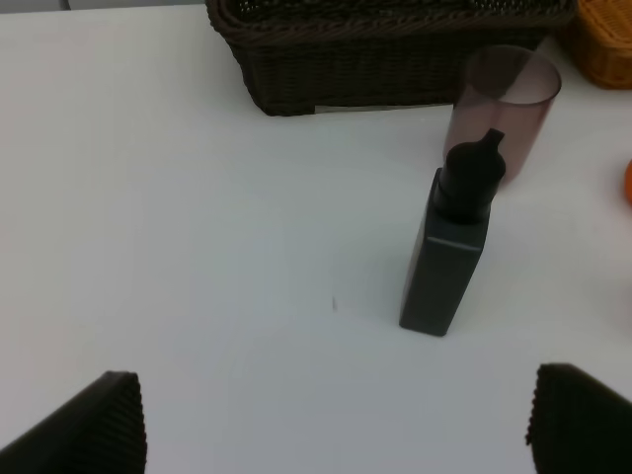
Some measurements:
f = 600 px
> how far away is the mauve cup from the gripper's fingertips in x, y and z? use centimetres and camera axes x forward, y left, z up, measuring from the fingertips.
(34.2, -14.2, 14.7)
